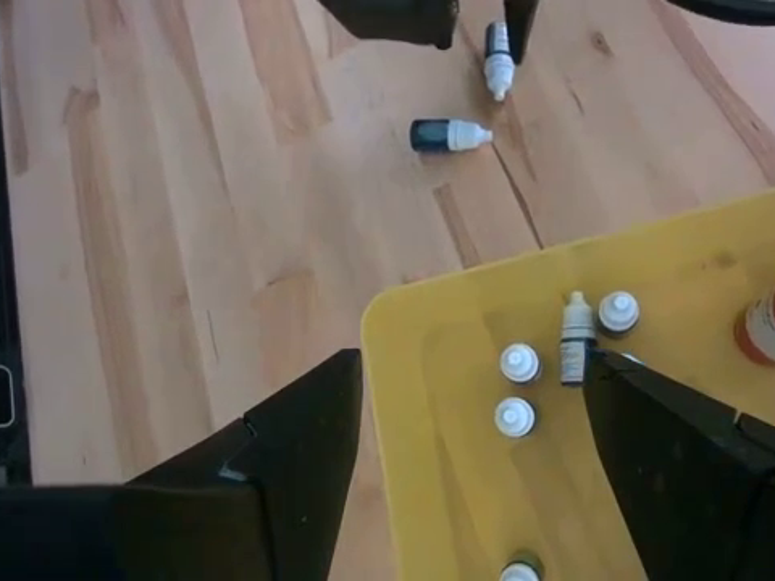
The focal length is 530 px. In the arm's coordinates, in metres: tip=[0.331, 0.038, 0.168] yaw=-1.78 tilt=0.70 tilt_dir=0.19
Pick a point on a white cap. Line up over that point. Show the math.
White cap: at (514, 412)
Where the gripper would land: (562, 412)
Error right in the picture ≈ -0.017 m
Error up in the picture ≈ -0.002 m
Picture right, in the arm's axes = (cos(yaw), sin(yaw)) = (cos(-1.78), sin(-1.78)) = (-0.208, -0.978)
Picture up, in the arm's axes = (-sin(yaw), cos(yaw)) = (0.978, -0.208)
Move = error right × picture right + error up × picture up = -0.017 × (-0.208, -0.978) + (-0.002) × (0.978, -0.208) = (0.002, 0.017) m
Goal = tip + move = (0.331, 0.038) + (0.002, 0.017) = (0.333, 0.055) m
Length of the move = √(0.002² + 0.017²) = 0.017 m
Lined up before the move (within 0.02 m)? 0.017 < 0.02, so yes
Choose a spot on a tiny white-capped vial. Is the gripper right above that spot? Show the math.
Tiny white-capped vial: at (619, 305)
Where the gripper would land: (562, 412)
Error right in the picture ≈ 0.031 m
Error up in the picture ≈ 0.045 m
Picture right, in the arm's axes = (cos(yaw), sin(yaw)) = (cos(-1.78), sin(-1.78)) = (-0.208, -0.978)
Picture up, in the arm's axes = (-sin(yaw), cos(yaw)) = (0.978, -0.208)
Move = error right × picture right + error up × picture up = 0.031 × (-0.208, -0.978) + 0.045 × (0.978, -0.208) = (0.038, -0.040) m
Goal = tip + move = (0.331, 0.038) + (0.038, -0.040) = (0.369, -0.002) m
Length of the move = √(0.038² + (-0.040)²) = 0.055 m
Lined up (within 0.02 m)? 0.055 ≥ 0.02, so no
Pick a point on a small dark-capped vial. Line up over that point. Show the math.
Small dark-capped vial: at (439, 136)
Where the gripper would land: (562, 412)
Error right in the picture ≈ -0.058 m
Error up in the picture ≈ 0.159 m
Picture right, in the arm's axes = (cos(yaw), sin(yaw)) = (cos(-1.78), sin(-1.78)) = (-0.208, -0.978)
Picture up, in the arm's axes = (-sin(yaw), cos(yaw)) = (0.978, -0.208)
Move = error right × picture right + error up × picture up = -0.058 × (-0.208, -0.978) + 0.159 × (0.978, -0.208) = (0.168, 0.024) m
Goal = tip + move = (0.331, 0.038) + (0.168, 0.024) = (0.499, 0.062) m
Length of the move = √(0.168² + 0.024²) = 0.170 m
Lined up before the move (within 0.02 m)? 0.170 ≥ 0.02, so no
